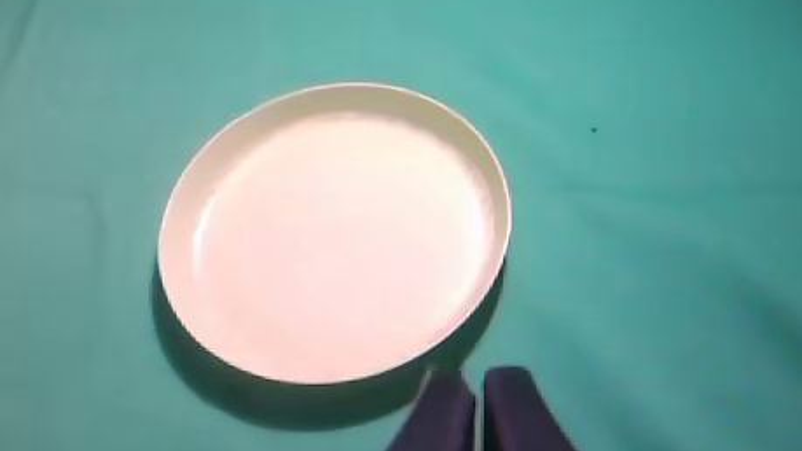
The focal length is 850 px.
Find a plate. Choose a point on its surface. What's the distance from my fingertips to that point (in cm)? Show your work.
Where the fingertips would meet: at (470, 351), depth ≈ 12.1 cm
Plate: at (332, 238), depth ≈ 47.1 cm
Forward = object depth - fingertip depth = 47.1 - 12.1 = 35.0 cm
Right of the fingertips ≈ -7.9 cm
Down from the fingertips ≈ 1.2 cm
Straight-line distance = sqrt(forward^2 + right^2 + down^2) = sqrt(35.0^2 + (-7.9)^2 + 1.2^2) = 35.9 cm
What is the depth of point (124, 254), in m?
0.471
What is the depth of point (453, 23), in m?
0.563
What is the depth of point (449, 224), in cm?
47.2
